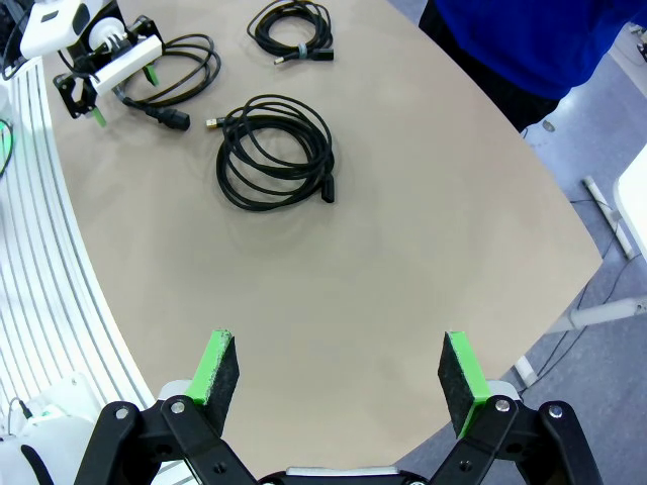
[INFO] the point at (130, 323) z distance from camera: 0.356 m
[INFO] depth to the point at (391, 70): 0.493 m
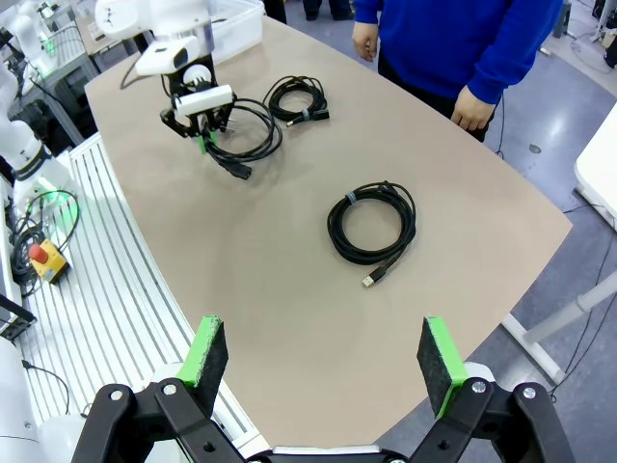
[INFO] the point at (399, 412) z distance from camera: 0.388 m
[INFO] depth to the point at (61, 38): 1.694 m
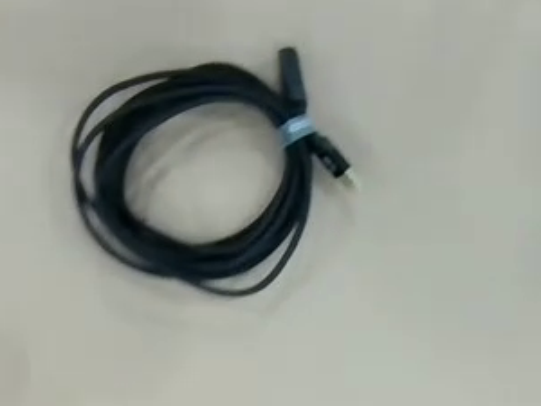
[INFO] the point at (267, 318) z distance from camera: 0.358 m
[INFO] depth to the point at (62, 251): 0.355 m
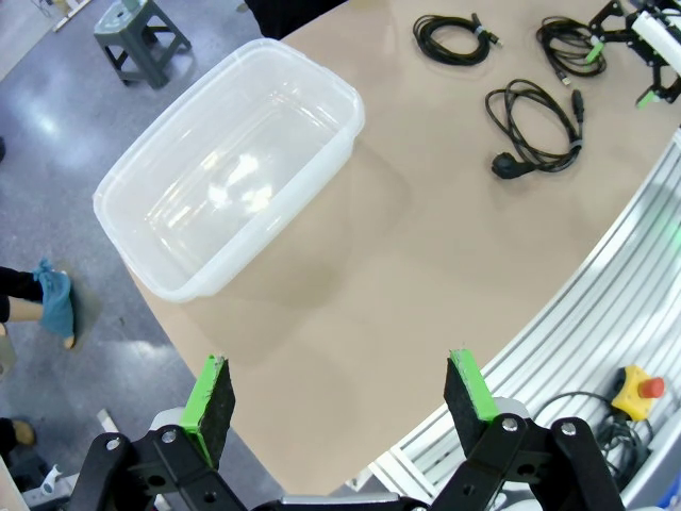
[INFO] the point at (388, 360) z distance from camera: 0.472 m
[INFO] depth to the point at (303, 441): 0.458 m
